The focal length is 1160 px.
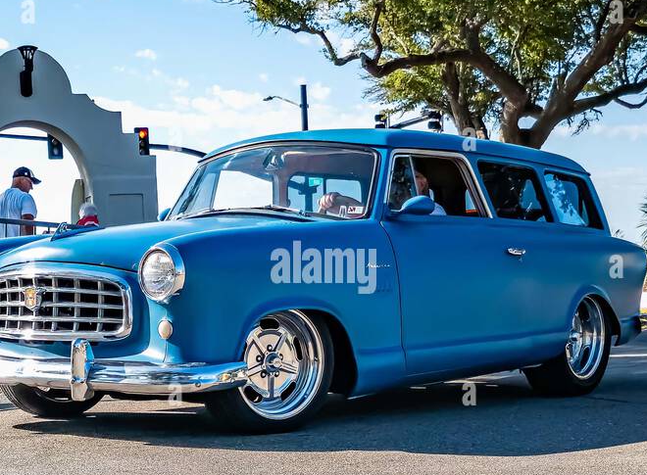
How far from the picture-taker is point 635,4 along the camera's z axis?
29475mm

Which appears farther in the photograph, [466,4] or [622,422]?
[466,4]

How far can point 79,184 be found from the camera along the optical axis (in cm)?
1866

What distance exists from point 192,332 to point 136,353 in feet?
1.26

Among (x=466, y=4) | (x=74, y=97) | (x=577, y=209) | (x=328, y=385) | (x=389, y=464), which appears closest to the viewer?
(x=389, y=464)

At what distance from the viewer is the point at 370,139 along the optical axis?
25.7 feet

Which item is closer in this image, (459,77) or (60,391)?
(60,391)

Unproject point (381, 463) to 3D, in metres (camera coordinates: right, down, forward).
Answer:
(0.30, 1.17, 5.97)

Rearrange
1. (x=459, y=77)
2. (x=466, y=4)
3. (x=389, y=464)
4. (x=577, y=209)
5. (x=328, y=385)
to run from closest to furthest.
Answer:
(x=389, y=464)
(x=328, y=385)
(x=577, y=209)
(x=466, y=4)
(x=459, y=77)

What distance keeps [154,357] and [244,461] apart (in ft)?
2.72

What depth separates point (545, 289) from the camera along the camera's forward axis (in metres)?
8.77

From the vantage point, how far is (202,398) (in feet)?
21.7

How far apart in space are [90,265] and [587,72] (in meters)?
24.9

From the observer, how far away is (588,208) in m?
9.88

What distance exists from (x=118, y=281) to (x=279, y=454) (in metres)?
1.35

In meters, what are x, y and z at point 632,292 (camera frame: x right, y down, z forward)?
(2.67, 0.47, 10.00)

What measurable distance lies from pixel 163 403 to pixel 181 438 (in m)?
1.94

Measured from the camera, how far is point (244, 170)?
7965 mm

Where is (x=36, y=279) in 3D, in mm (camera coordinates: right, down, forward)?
(-1708, 252, 6916)

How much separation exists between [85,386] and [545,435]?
2740 mm

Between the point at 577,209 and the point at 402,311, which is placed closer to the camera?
the point at 402,311

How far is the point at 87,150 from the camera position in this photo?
1788 centimetres

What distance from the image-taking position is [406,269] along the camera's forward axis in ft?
24.5
